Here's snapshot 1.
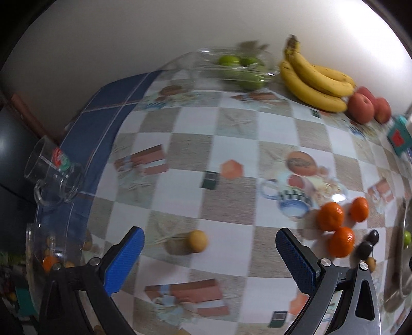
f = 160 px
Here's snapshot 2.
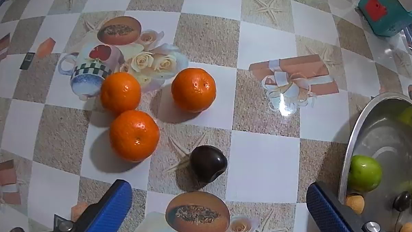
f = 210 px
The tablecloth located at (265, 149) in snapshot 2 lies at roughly 184 millimetres from the camera.
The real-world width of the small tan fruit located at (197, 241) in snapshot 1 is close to 22 millimetres.
